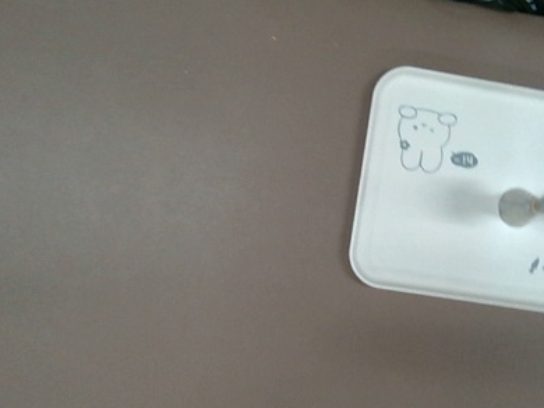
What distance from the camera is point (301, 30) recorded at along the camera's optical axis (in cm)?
55.2

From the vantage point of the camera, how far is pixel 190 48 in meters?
0.558

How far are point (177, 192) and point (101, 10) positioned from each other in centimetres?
18.9

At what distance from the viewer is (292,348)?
54.0 cm

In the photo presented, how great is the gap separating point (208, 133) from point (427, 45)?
0.237 m

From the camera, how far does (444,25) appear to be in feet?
1.785

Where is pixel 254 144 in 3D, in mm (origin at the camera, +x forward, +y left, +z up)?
(550, 16, 58)

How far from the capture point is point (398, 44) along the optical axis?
0.546 meters

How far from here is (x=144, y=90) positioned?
55.8cm

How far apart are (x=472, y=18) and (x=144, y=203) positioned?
0.378 metres

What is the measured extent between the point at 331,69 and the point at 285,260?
196 millimetres

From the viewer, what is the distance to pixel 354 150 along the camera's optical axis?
0.544m

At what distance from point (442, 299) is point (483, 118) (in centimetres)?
19.0

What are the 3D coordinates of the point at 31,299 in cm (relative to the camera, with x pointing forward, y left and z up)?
(55.6, 23.3, -9.5)

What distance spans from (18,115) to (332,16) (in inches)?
12.60

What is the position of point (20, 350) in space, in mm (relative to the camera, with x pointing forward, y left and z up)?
(555, 245, -144)

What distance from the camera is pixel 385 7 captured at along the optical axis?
0.549m

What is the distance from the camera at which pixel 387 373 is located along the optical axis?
1.748 ft
